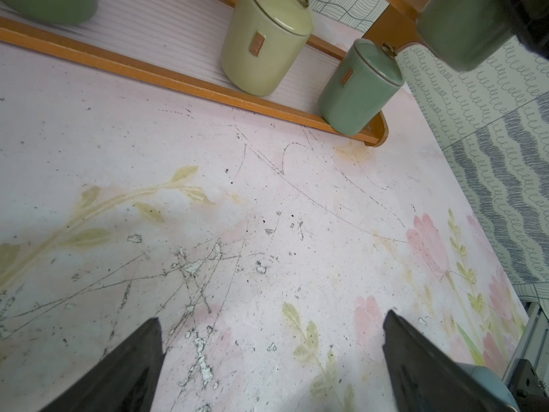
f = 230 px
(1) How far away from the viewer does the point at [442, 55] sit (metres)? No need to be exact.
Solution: 0.21m
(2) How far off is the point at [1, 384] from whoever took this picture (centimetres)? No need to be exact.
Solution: 13cm
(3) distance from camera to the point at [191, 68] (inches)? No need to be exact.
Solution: 10in
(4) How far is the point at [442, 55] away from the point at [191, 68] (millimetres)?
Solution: 249mm
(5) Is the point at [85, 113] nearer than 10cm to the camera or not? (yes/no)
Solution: no
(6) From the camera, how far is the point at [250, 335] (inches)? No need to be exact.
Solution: 8in
